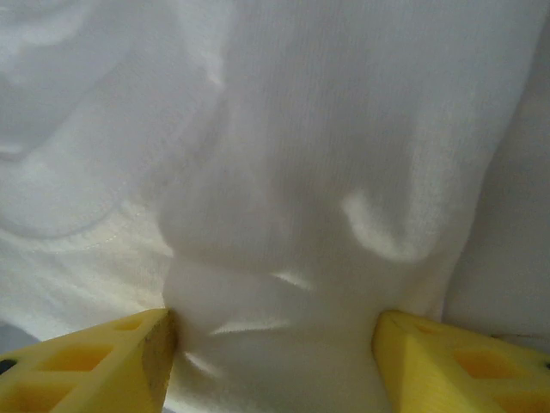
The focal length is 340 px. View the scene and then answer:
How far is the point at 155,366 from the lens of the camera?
0.266ft

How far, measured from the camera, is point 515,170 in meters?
0.079

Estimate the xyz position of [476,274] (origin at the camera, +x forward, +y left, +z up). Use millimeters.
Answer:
(83, -50, -17)

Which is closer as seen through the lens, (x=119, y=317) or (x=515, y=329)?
(x=515, y=329)

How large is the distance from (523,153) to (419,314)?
0.046 metres

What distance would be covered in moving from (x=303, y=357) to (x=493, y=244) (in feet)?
0.185

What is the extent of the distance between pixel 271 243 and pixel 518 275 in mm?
59

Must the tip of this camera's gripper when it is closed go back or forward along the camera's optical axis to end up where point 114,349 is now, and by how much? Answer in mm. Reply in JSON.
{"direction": "back", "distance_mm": 24}

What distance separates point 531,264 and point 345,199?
1.76 inches

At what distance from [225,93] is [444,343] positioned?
0.079m

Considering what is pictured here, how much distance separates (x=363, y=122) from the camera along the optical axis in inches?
3.22

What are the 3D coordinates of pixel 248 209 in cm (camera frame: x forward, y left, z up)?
(8.8, 0.6, -0.1)

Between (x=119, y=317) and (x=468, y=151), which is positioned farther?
(x=119, y=317)

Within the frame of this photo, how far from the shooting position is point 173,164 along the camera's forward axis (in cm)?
9.3

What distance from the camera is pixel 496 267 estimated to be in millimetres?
81

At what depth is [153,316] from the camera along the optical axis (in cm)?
8.5

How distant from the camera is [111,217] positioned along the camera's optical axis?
0.099 m

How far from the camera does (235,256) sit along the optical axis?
0.090 meters

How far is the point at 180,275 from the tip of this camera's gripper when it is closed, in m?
0.031

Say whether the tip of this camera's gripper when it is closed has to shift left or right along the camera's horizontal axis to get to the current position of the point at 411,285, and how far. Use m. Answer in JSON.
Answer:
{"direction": "right", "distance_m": 0.034}

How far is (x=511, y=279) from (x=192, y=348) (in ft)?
0.282

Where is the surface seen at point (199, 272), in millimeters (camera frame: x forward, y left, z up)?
(94, 21, -18)

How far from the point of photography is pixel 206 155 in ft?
0.300

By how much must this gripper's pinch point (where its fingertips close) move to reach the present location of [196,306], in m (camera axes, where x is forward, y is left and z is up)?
(0.000, 0.023, 0.006)
